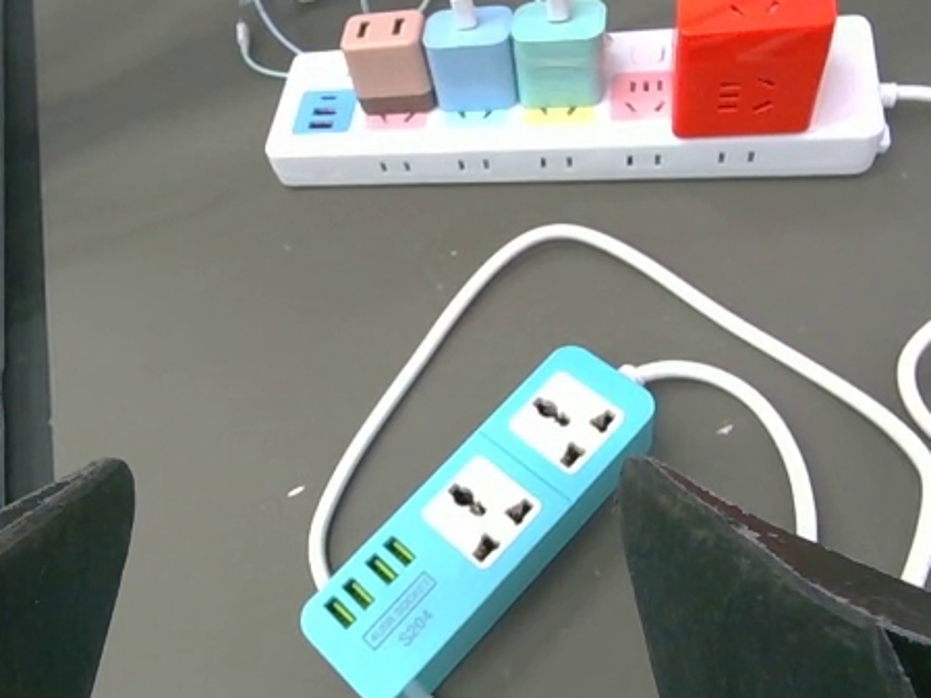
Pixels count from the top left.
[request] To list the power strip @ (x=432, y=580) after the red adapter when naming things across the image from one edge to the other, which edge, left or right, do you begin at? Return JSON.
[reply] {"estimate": "right"}
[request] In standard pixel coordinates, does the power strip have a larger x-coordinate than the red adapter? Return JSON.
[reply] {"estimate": "no"}
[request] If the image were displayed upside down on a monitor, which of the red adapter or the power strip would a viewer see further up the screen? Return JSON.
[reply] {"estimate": "the power strip"}
